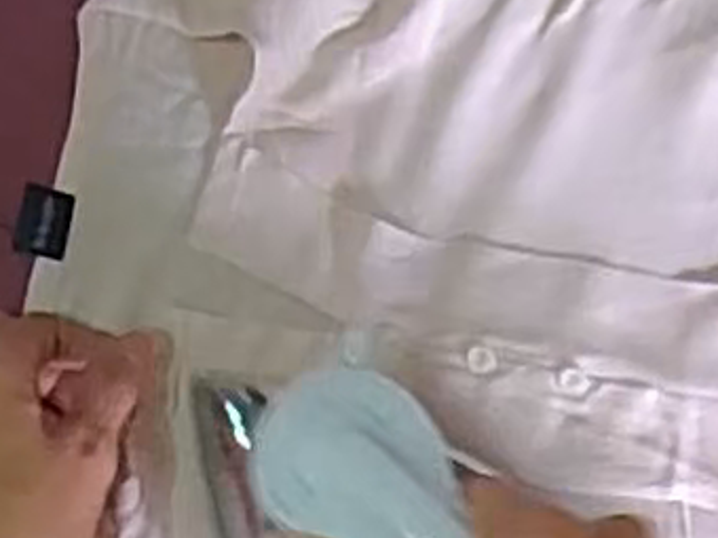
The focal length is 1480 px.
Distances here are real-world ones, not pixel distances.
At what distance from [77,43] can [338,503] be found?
0.758 ft

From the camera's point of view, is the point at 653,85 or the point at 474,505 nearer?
the point at 474,505

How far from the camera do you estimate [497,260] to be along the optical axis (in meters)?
0.55

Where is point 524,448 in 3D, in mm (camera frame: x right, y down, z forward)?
(59, 64, 539)

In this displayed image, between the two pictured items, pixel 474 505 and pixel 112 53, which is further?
pixel 112 53

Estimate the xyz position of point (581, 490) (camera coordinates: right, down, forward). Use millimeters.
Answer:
(79, 79, 538)

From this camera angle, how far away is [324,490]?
419 mm

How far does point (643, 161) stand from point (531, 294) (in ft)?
0.22

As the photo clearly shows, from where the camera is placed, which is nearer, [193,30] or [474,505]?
[474,505]

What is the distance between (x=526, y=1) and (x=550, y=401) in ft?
0.51

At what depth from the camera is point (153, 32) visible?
1.836 feet

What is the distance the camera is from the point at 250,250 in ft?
1.79

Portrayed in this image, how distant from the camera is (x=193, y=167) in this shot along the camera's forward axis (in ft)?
1.81

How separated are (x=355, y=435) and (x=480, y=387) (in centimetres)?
12.7

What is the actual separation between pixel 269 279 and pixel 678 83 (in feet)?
0.56

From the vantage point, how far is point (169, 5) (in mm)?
561

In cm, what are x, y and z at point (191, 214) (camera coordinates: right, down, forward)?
(-6.2, -2.0, 54.7)

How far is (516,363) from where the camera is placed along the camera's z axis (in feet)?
1.78

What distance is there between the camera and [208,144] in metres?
0.55

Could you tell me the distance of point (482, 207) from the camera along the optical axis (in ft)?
1.83

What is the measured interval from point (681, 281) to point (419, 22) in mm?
137
